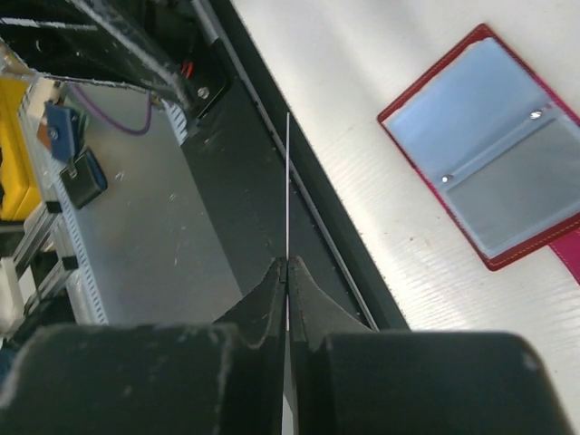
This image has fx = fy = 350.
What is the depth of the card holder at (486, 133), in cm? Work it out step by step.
Actual span ≈ 15.7 cm
Edge pixels: (437, 64), (563, 233)
Span in pixels = sqrt((563 - 437)^2 + (233 - 64)^2) = 211 px
Depth = focal length * actual span / span in pixels = 350 * 15.7 / 211 = 26.0 cm
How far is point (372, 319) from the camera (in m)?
0.330
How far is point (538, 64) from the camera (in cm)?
24.6
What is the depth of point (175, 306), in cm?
49.8
